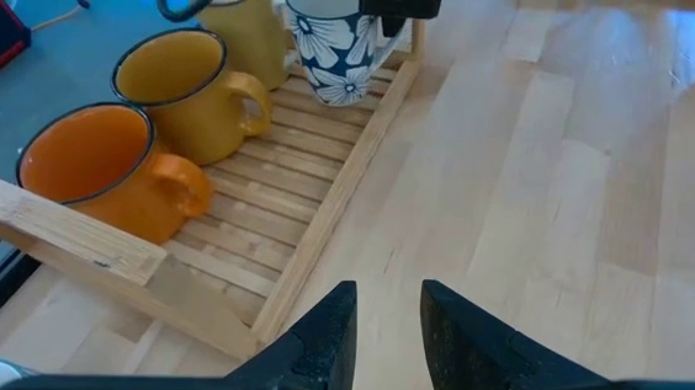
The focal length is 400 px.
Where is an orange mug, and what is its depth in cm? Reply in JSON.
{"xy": [95, 161], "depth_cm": 35.7}
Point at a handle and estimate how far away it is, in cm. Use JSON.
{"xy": [175, 167], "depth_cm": 32.1}
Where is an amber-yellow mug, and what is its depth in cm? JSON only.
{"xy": [171, 79], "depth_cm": 40.6}
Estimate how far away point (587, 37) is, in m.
0.497
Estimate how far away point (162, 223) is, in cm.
35.5
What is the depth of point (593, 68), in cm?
46.5
